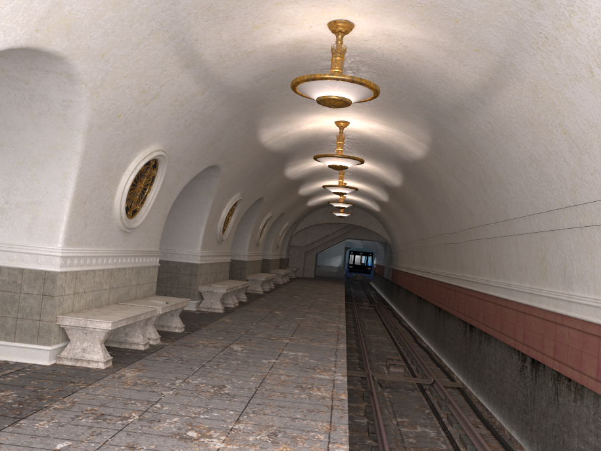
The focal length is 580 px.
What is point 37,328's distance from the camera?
20.1ft

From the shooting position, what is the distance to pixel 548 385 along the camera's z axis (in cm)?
743

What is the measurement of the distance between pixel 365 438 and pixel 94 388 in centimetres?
407

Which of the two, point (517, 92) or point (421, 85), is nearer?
point (517, 92)

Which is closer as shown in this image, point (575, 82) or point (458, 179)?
point (575, 82)

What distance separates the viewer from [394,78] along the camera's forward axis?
26.5ft

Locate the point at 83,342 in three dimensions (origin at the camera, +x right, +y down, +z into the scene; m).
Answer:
(-2.32, 1.25, 6.24)

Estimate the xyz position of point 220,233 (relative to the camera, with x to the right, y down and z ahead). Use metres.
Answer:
(-1.84, 0.19, 13.43)

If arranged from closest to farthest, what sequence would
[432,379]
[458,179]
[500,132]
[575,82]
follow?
[575,82] → [500,132] → [458,179] → [432,379]

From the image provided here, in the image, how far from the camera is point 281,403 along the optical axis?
5.45 metres

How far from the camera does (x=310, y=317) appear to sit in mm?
12842

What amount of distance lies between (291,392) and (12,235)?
3397 mm

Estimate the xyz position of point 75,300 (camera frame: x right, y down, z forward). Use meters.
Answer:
(-2.55, 0.85, 6.61)

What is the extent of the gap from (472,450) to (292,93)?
5.77 meters

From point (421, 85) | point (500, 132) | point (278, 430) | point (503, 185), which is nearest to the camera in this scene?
point (278, 430)

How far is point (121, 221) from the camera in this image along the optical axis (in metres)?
7.50

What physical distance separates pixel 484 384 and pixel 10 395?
8206mm

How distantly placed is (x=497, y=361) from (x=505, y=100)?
505 centimetres

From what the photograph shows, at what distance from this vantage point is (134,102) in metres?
6.36

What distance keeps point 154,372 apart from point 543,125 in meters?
4.89

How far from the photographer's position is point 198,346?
7.97 m

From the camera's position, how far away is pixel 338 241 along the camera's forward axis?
108 feet
